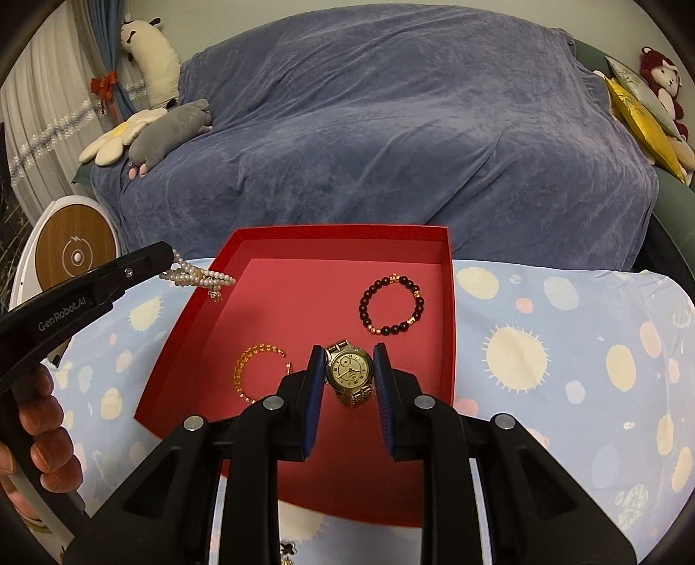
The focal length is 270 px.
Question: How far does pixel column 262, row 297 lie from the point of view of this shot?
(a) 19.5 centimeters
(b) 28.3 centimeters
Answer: (b) 28.3 centimeters

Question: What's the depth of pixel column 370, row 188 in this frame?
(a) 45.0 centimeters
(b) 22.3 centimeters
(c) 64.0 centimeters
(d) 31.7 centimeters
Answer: (c) 64.0 centimeters

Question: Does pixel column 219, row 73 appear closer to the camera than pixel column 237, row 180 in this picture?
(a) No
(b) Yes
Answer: (a) No

